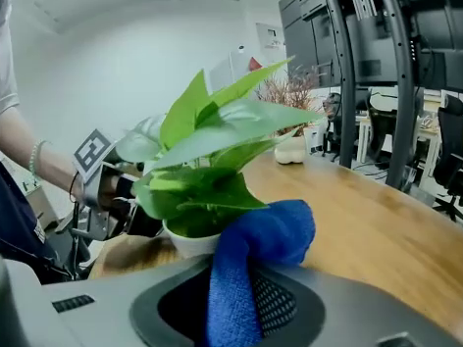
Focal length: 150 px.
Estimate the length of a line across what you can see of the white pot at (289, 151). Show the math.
Real size ≈ 9.3 cm
Opposite edges: (274, 150), (305, 148)
Size in the image = √((305 − 274)² + (150 − 148)²) = 31 px
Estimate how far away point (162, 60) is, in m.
1.405
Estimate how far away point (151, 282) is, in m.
0.061
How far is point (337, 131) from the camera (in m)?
2.002
